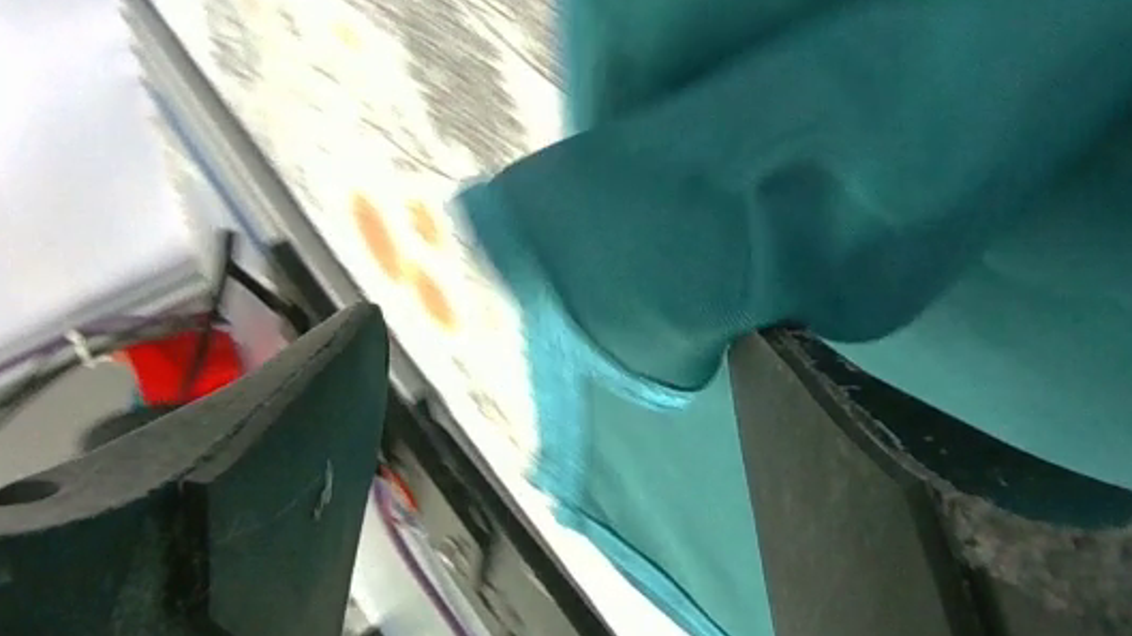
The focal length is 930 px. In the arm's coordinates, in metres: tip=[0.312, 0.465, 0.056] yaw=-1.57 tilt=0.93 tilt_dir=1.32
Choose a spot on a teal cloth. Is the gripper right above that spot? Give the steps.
Teal cloth: pixel (1011, 24)
Going straight down, the gripper lands at: (558, 315)
Error right in the image ≈ 0.040 m
Error up in the image ≈ 0.057 m
Image right, in the arm's axes = (cos(yaw), sin(yaw)) = (cos(-1.57), sin(-1.57)) = (0.001, -1.000)
Image up, in the arm's axes = (-sin(yaw), cos(yaw)) = (1.000, 0.001)
Move = error right · image right + error up · image up = 0.040 · (0.001, -1.000) + 0.057 · (1.000, 0.001) = (0.057, -0.040) m
Target = tip + move = (0.312, 0.465) + (0.057, -0.040) = (0.369, 0.425) m
Distance to move = √(0.057² + (-0.040)²) = 0.070 m
Lined up (within 0.02 m)? 0.070 ≥ 0.02, so no
